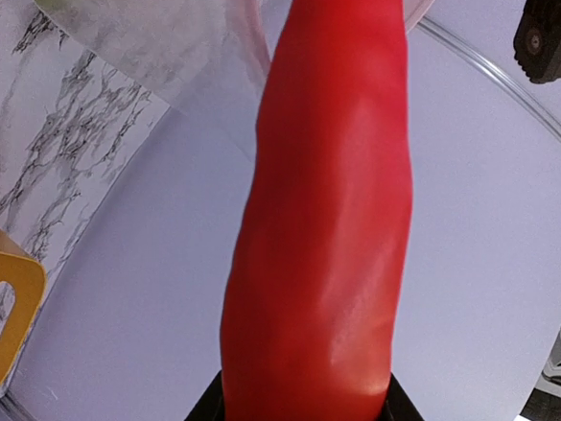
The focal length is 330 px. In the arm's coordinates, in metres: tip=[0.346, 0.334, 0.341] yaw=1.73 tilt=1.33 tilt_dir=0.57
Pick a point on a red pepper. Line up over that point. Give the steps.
Red pepper: pixel (313, 294)
Spot straight below the gripper: left of the image
Error right in the image ≈ 0.034 m
Error up in the image ≈ 0.041 m
Image right, in the arm's axes = (cos(yaw), sin(yaw)) = (cos(1.73), sin(1.73)) = (-0.159, 0.987)
Image up, in the arm's axes = (-sin(yaw), cos(yaw)) = (-0.987, -0.159)
Move = error right × image right + error up × image up = 0.034 × (-0.159, 0.987) + 0.041 × (-0.987, -0.159) = (-0.046, 0.027) m
Target = tip + move = (0.346, 0.334) + (-0.046, 0.027) = (0.300, 0.361) m
Distance to move = √((-0.046)² + 0.027²) = 0.053 m
Already lined up (within 0.02 m)? 0.053 ≥ 0.02, so no
